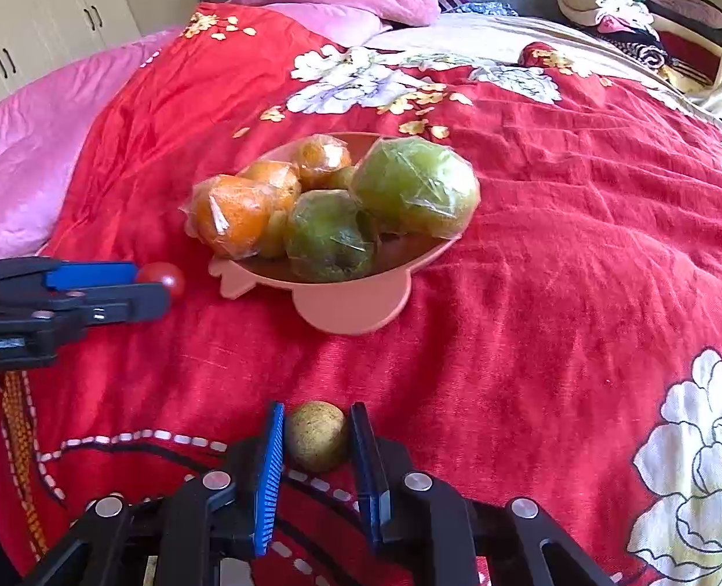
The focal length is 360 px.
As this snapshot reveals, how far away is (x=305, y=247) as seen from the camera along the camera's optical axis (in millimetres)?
150

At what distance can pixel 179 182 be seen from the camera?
25.9 centimetres

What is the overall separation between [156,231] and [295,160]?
11.4 cm

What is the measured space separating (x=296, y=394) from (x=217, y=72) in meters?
0.421

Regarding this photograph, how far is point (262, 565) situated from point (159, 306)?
124 millimetres

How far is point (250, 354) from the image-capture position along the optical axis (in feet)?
0.479

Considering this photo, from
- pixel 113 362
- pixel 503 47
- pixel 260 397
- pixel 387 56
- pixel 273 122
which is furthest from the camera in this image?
pixel 503 47

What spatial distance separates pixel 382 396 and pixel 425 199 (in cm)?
7.3

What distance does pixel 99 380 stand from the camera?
14.7cm

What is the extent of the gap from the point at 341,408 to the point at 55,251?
342 millimetres

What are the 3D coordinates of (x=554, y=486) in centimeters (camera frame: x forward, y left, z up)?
(8.9, -6.4, -5.9)

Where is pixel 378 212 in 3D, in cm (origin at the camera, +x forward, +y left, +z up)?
(13.8, -0.7, 3.2)

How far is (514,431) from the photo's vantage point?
10.4cm

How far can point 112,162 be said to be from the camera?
315 millimetres

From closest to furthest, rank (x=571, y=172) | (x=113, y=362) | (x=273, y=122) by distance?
(x=113, y=362)
(x=571, y=172)
(x=273, y=122)

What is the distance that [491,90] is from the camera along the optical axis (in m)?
0.282

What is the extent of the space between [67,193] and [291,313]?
0.355 m

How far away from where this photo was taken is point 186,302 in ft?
0.562

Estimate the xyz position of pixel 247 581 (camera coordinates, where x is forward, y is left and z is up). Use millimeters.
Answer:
(83, 34, -93)

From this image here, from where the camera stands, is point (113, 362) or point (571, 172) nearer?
point (113, 362)

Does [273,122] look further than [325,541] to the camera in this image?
Yes

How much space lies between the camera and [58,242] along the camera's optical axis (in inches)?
10.79

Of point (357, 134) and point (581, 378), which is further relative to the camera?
point (357, 134)
